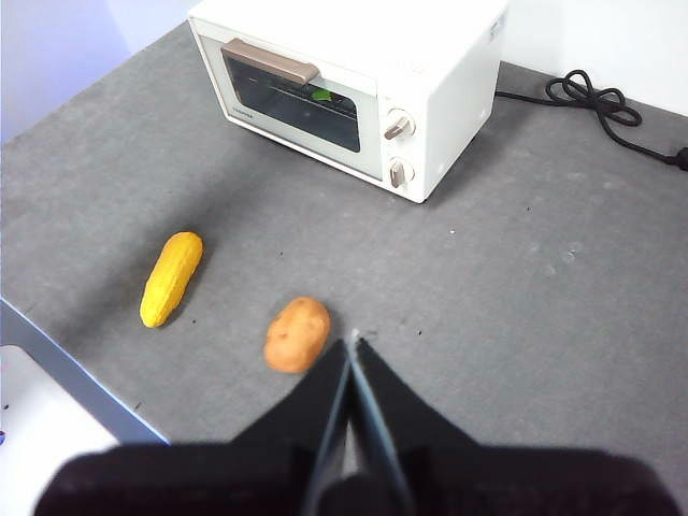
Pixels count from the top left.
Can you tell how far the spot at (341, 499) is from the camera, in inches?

3.3

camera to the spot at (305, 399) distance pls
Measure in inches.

3.7

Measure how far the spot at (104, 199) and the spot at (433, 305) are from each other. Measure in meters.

0.513

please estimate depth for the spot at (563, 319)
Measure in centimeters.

56.3

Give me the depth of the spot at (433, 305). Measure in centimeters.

58.8

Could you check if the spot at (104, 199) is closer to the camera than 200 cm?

yep

